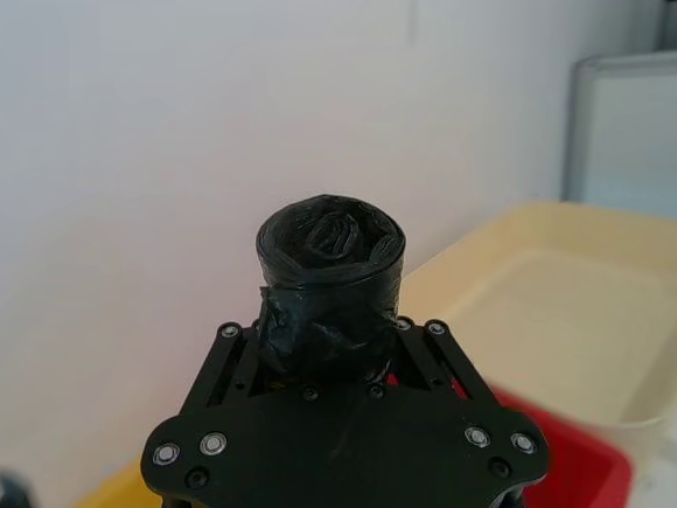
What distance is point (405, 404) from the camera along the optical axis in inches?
4.66

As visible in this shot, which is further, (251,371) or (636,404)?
(636,404)

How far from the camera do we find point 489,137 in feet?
2.00

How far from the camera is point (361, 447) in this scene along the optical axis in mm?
106

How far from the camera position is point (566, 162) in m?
0.81

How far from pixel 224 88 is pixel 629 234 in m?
0.52

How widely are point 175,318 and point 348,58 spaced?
0.889 ft

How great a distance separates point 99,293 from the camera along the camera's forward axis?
1.029 ft

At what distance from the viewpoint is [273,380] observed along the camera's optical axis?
0.458ft

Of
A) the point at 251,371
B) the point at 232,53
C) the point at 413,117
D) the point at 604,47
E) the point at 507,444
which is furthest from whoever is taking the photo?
the point at 604,47

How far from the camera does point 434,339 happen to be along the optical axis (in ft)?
0.50

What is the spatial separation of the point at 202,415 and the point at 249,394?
0.02 meters

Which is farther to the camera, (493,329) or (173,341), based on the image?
(493,329)

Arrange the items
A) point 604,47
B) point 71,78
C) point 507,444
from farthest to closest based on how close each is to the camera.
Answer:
1. point 604,47
2. point 71,78
3. point 507,444

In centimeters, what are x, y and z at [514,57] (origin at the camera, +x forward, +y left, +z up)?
(60.0, -22.9, 25.6)

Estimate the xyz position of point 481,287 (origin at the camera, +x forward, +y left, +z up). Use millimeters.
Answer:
(593, -182, -43)

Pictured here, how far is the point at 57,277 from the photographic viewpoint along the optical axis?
0.960 feet

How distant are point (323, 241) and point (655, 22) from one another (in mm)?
1089

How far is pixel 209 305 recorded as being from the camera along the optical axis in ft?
1.24

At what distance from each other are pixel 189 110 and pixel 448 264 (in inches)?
13.79

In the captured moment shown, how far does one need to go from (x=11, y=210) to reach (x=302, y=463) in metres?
0.26

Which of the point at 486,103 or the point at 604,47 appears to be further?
the point at 604,47

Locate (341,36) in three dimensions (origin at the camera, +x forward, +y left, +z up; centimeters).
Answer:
(40.1, -0.2, 19.1)
